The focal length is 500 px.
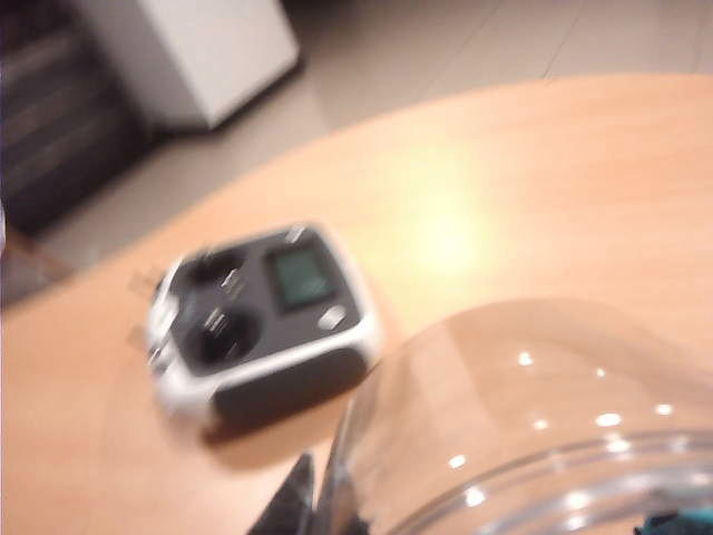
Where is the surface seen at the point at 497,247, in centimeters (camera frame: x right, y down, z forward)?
(10.9, -1.7, 42.0)

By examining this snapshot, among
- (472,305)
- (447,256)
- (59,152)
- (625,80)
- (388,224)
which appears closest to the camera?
(472,305)

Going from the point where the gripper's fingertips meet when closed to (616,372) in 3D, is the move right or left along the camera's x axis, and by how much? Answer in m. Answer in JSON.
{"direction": "right", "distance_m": 0.104}

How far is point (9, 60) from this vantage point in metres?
2.747

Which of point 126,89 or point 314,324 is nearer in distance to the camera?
point 314,324

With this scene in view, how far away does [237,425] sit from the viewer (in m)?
0.353

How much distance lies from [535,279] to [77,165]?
3.334m

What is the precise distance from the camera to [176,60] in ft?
9.601

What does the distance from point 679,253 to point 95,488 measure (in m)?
0.428

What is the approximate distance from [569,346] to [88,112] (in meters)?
3.541

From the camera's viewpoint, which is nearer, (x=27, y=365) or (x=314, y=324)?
(x=314, y=324)

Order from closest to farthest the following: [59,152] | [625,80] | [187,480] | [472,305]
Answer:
[187,480], [472,305], [625,80], [59,152]

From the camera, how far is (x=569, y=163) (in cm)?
48.5

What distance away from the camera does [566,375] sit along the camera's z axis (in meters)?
0.187

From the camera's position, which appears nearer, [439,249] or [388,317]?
[388,317]

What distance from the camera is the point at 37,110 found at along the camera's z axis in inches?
113.14

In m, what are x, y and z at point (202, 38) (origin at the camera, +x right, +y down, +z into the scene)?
(-0.992, -1.397, 3.084)

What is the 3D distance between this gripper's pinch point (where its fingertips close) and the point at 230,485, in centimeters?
25.0

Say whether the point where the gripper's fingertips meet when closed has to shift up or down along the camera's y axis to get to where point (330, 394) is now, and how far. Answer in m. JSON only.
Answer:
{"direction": "down", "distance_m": 0.045}

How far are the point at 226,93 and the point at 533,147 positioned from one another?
3.091 meters

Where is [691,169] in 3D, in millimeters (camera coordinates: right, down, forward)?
(264, -80, 411)

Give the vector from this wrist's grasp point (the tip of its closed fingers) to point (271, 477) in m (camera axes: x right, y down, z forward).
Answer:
(-0.048, 0.089, 0.214)

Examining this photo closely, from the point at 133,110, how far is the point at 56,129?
0.505m

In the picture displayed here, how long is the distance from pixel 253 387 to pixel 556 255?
24.2 cm

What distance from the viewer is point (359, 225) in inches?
21.00

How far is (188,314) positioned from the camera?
38.7 cm

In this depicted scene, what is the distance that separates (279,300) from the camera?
378 mm
